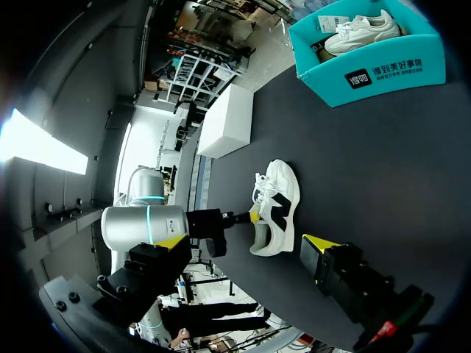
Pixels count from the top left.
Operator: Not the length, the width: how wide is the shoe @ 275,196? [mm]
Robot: ~115 millimeters.
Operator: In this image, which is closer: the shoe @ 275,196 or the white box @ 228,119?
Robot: The shoe.
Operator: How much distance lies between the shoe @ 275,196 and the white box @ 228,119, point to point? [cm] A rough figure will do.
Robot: ~41 centimeters.
